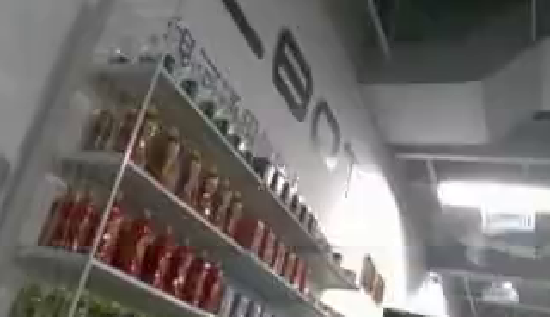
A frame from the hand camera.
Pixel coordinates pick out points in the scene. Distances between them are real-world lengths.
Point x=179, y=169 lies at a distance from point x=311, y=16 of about 2.32 meters.
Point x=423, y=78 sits 4.78 meters from the camera.
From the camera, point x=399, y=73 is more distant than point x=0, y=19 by 3.24 meters.
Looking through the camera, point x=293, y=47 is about 3.67 meters away.
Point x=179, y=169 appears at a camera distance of 1.96 meters.
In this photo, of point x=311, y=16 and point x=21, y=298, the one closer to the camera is point x=21, y=298.
